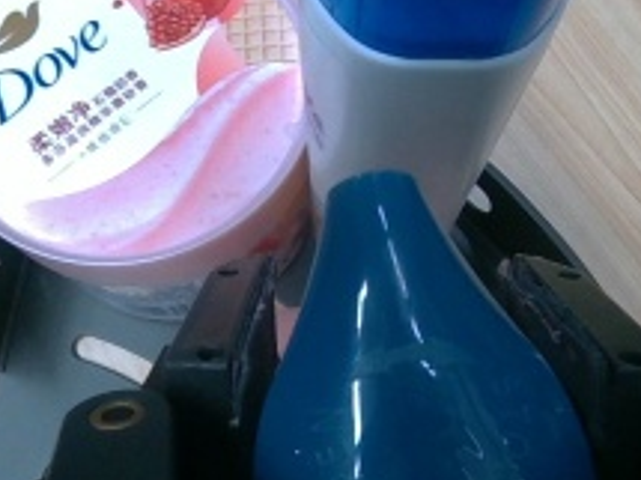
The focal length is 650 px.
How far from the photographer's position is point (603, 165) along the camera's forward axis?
0.763ft

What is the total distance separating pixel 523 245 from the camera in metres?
0.199

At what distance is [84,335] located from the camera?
212 millimetres

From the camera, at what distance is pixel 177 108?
15.9cm

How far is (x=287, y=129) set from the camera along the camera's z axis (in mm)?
158

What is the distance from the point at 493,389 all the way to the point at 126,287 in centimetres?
11.6

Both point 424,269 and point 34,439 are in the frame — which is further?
point 34,439

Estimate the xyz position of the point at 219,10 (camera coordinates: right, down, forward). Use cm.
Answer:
(-2.6, -5.8, 16.8)

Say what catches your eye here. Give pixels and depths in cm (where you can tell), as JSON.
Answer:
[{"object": "blue cap", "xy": [427, 25]}, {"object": "pink lid", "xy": [120, 102], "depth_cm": 16.0}]

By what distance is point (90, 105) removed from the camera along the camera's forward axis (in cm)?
15.9

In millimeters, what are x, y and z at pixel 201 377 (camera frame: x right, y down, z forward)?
(-14, 16, 75)

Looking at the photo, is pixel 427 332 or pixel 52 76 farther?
pixel 52 76

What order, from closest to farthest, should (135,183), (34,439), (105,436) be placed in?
(105,436), (135,183), (34,439)

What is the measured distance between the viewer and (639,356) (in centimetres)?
7.5

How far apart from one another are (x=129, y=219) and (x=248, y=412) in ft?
0.272

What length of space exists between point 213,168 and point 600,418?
10.6 centimetres

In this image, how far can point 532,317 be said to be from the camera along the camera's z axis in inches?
3.71

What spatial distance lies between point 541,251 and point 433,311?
0.416 feet
